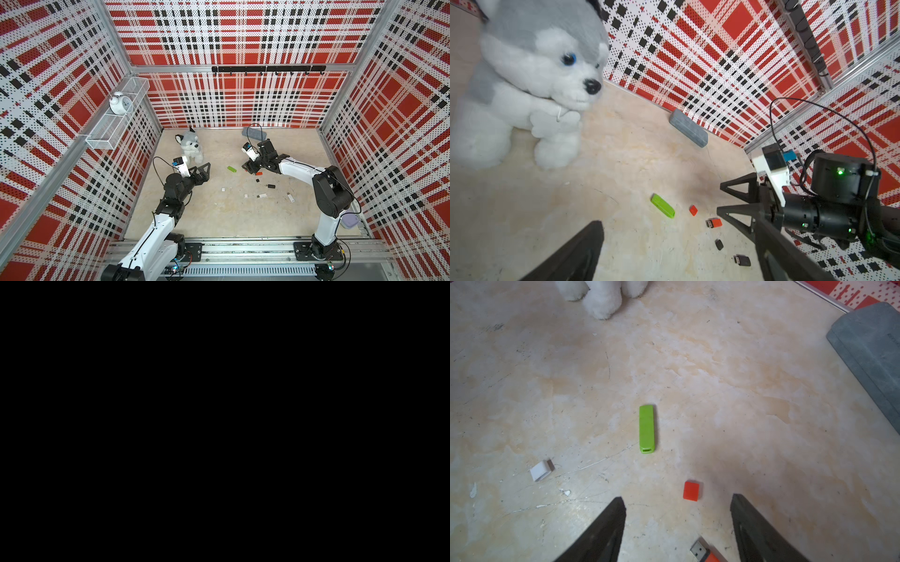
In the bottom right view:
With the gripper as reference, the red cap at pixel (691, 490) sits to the right.
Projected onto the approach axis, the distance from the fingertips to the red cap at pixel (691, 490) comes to 6.1 centimeters.
